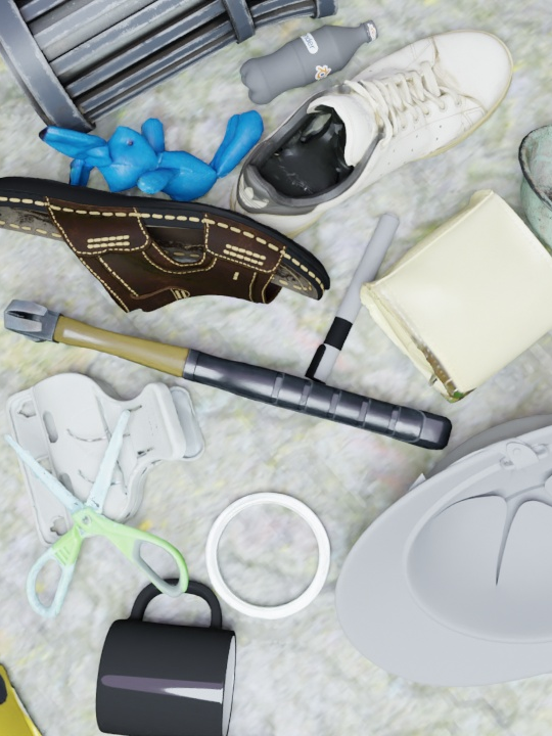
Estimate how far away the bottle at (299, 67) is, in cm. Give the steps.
Opposite edges: (245, 86), (376, 27)
Actual span across the view ≈ 11.2 cm
Span in the image = √((376 - 245)² + (86 - 27)²) = 144 px
Focal length ≈ 940 px
Depth = focal length × actual span / span in the image = 940 × 11.2 / 144 = 73.1 cm
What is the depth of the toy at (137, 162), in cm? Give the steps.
Opposite edges: (40, 138), (263, 122)
Actual span across the view ≈ 17.0 cm
Span in the image = √((263 - 40)² + (138 - 122)²) = 224 px
Depth = focal length × actual span / span in the image = 940 × 17.0 / 224 = 71.3 cm
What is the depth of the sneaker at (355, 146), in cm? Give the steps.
Opposite edges: (232, 207), (509, 50)
Actual span across the view ≈ 23.4 cm
Span in the image = √((509 - 232)² + (207 - 50)²) = 318 px
Depth = focal length × actual span / span in the image = 940 × 23.4 / 318 = 69.2 cm
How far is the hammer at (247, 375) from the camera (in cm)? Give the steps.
Opposite edges: (5, 313), (448, 434)
Actual span across the view ≈ 33.4 cm
Span in the image = √((448 - 5)² + (434 - 313)²) = 459 px
Depth = focal length × actual span / span in the image = 940 × 33.4 / 459 = 68.4 cm
